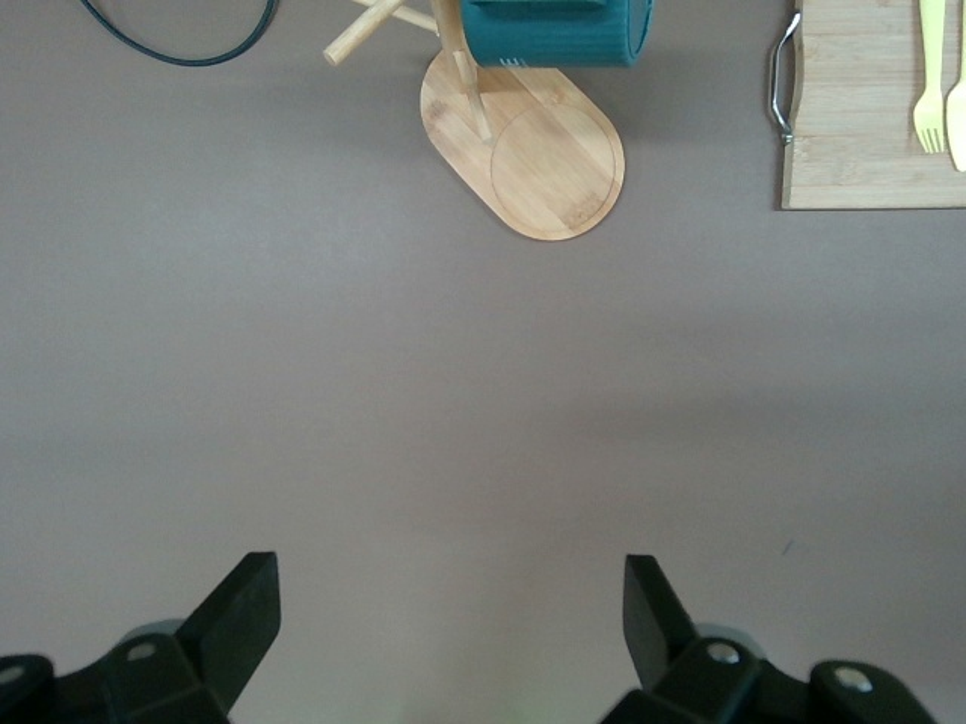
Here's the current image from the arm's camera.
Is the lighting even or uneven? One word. Uneven
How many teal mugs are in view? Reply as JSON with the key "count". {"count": 1}
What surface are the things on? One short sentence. They are on a plain, smooth grey surface.
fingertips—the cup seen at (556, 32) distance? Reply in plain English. The cup seen at (556, 32) lies roughly 29.9 cm from the fingertips.
